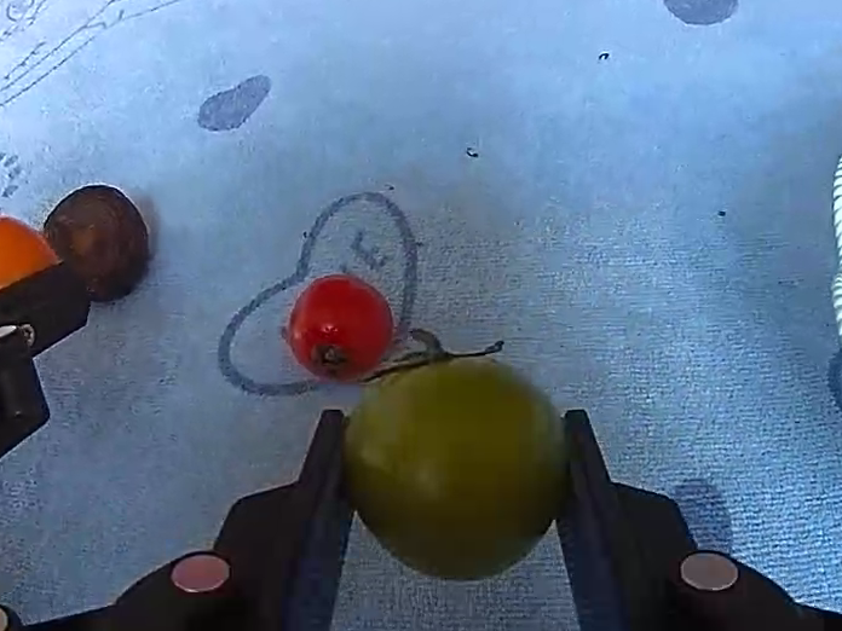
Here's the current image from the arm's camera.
Q: Quick one: is the green tomato at (453, 467) under 2 centimeters wide?
A: nope
Q: Give me the direct distance from the red tomato at (339, 323) to the green tomato at (453, 467). In cm, please.
A: 10.1
Q: In terms of depth, which comes first from the camera: the green tomato at (453, 467) or the dark brown fruit at (99, 241)?
A: green tomato
